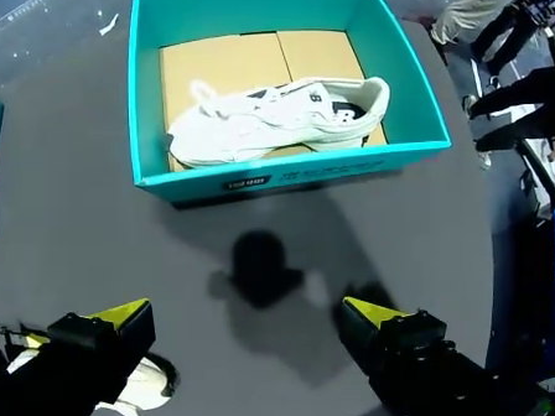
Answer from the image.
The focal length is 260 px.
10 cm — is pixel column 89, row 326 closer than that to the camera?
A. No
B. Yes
B
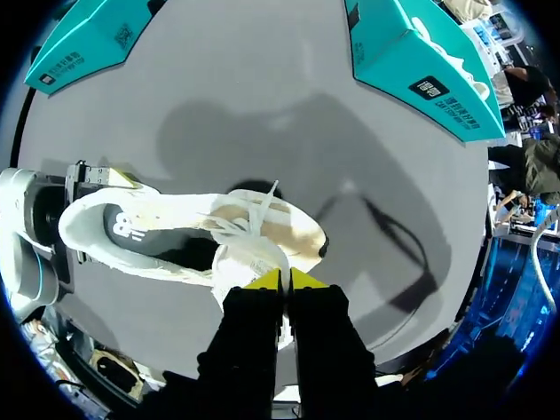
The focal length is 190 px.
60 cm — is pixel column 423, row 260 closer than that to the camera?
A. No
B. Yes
B
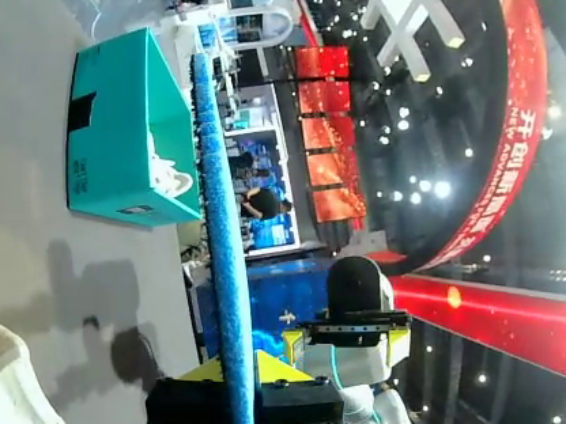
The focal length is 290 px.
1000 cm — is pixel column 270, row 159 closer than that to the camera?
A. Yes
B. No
A
